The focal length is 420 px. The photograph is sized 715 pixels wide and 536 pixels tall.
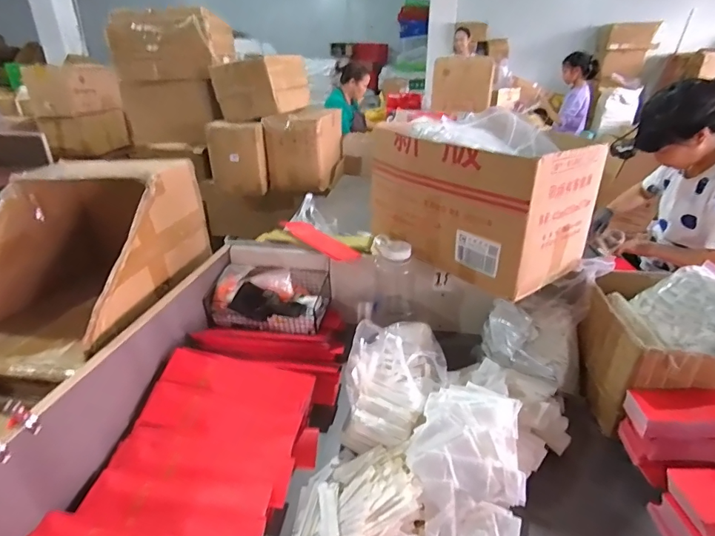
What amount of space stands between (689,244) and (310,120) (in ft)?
5.07

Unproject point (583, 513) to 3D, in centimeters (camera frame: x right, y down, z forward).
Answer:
(36.8, 40.0, 67.5)

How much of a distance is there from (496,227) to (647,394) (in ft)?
1.25

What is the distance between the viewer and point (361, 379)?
76.6 centimetres

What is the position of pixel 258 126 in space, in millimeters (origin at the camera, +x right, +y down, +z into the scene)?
(-467, -666, 2006)

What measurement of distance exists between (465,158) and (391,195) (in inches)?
9.56

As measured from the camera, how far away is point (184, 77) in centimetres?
221.2

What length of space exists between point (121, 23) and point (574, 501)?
2.55 m

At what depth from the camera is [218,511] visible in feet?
2.03

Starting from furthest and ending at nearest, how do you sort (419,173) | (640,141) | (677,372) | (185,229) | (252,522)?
1. (640,141)
2. (185,229)
3. (419,173)
4. (677,372)
5. (252,522)

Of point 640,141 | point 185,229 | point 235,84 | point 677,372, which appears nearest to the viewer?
point 677,372

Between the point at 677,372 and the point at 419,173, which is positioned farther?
the point at 419,173

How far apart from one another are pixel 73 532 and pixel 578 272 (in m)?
1.01

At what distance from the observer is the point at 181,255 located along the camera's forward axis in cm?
100.4

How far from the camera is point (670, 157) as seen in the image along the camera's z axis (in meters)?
1.24

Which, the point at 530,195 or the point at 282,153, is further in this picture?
the point at 282,153

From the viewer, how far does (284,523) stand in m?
0.65

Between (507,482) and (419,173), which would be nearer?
(507,482)

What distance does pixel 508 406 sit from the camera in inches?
26.48

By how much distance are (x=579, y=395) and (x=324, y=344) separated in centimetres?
54.6

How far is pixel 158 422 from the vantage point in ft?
2.44

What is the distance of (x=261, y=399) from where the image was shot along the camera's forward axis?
76.8cm

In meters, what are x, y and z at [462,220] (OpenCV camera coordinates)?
(0.220, -0.098, 0.876)
